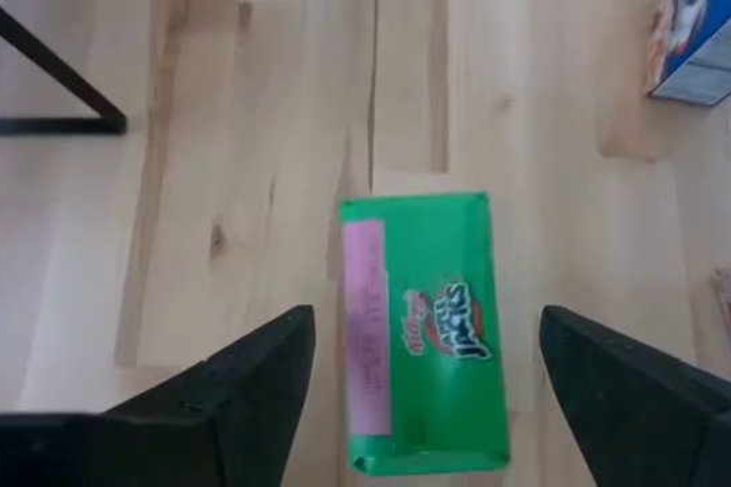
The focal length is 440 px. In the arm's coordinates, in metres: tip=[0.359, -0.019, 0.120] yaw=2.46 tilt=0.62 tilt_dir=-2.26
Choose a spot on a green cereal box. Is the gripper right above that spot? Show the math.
Green cereal box: at (427, 394)
Spot straight below the gripper: (429, 324)
Error right in the picture ≈ -0.001 m
Error up in the picture ≈ -0.016 m
Picture right, in the arm's axes = (cos(yaw), sin(yaw)) = (cos(2.46), sin(2.46)) = (-0.777, 0.630)
Picture up, in the arm's axes = (-sin(yaw), cos(yaw)) = (-0.630, -0.777)
Move = error right * picture right + error up * picture up = -0.001 * (-0.777, 0.630) + (-0.016) * (-0.630, -0.777) = (0.011, 0.012) m
Target = tip + move = (0.359, -0.019) + (0.011, 0.012) = (0.370, -0.007) m
Distance to move = sqrt(0.011^2 + 0.012^2) = 0.016 m
Lined up (within 0.02 m)? 0.016 < 0.02, so yes
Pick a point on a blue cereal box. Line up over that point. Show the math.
Blue cereal box: at (718, 38)
Spot straight below the gripper: (429, 324)
Error right in the picture ≈ 0.149 m
Error up in the picture ≈ 0.143 m
Picture right, in the arm's axes = (cos(yaw), sin(yaw)) = (cos(2.46), sin(2.46)) = (-0.777, 0.630)
Picture up, in the arm's axes = (-sin(yaw), cos(yaw)) = (-0.630, -0.777)
Move = error right * picture right + error up * picture up = 0.149 * (-0.777, 0.630) + 0.143 * (-0.630, -0.777) = (-0.206, -0.017) m
Target = tip + move = (0.359, -0.019) + (-0.206, -0.017) = (0.153, -0.036) m
Distance to move = sqrt((-0.206)^2 + (-0.017)^2) = 0.207 m
Lined up to begin with (within 0.02 m)? 0.207 >= 0.02, so no
